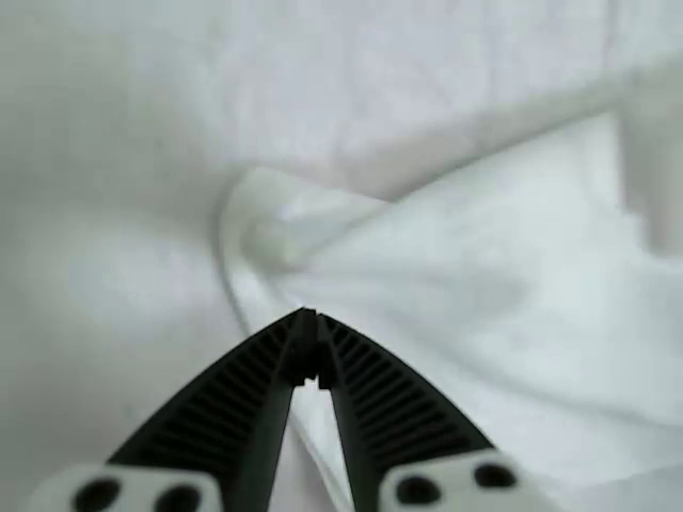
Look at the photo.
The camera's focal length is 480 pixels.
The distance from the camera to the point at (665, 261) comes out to 149 millimetres.
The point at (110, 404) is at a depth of 169 millimetres.
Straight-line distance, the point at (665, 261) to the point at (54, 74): 180 millimetres.
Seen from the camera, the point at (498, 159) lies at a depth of 133 millimetres.
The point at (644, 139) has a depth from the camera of 131 millimetres.
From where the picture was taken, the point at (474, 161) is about 133 millimetres away.
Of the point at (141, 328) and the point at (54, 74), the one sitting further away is the point at (141, 328).
